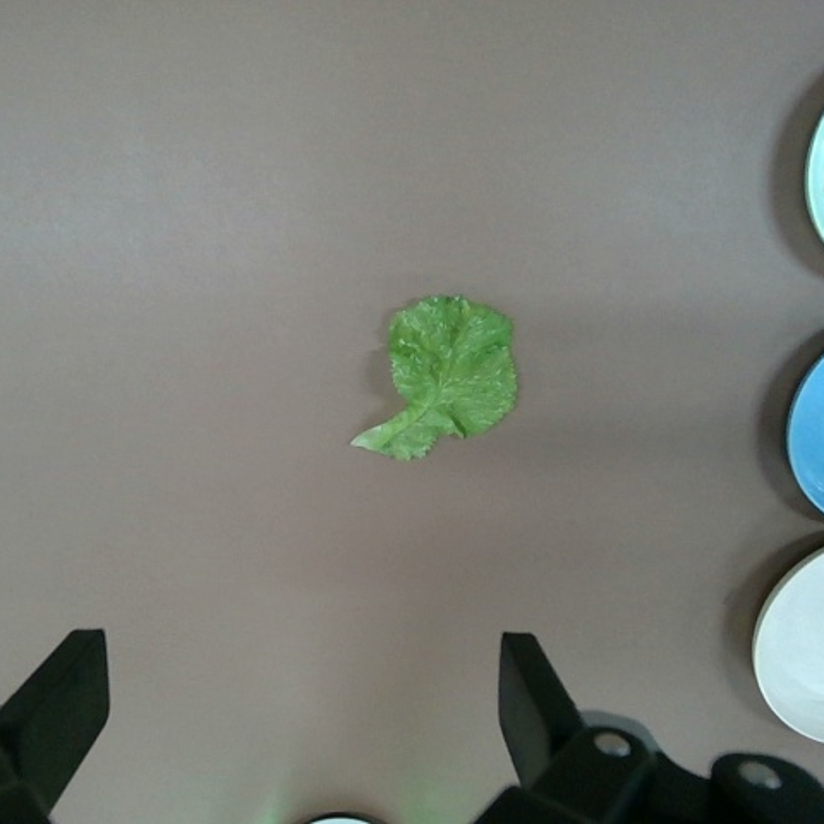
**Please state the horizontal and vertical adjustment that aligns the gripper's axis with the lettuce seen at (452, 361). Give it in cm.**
right by 10.2 cm; up by 7.6 cm

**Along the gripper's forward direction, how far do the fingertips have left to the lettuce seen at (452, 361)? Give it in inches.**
16.6 in

